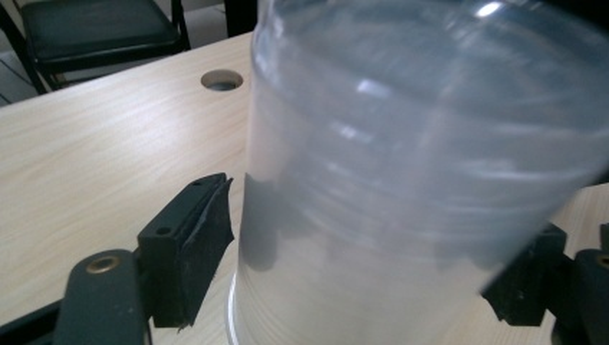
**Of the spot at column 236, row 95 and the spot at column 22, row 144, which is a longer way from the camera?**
spot at column 236, row 95

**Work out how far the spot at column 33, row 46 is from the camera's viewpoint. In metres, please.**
0.802

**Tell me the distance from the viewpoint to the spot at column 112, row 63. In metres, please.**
0.882

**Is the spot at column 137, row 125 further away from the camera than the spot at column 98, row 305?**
Yes

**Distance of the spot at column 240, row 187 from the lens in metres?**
0.263

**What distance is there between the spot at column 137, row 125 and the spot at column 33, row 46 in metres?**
0.788

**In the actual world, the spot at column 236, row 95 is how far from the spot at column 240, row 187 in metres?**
0.136

